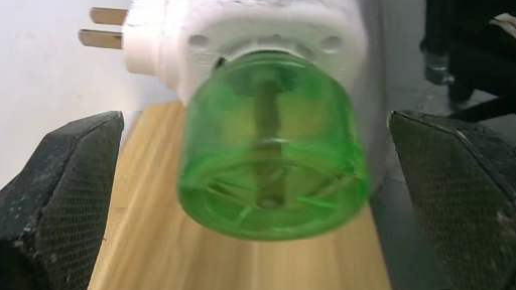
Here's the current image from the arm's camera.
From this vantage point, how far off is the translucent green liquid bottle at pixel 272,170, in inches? 3.4 inches.
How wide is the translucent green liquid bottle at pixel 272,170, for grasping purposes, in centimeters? 4.1 centimeters.
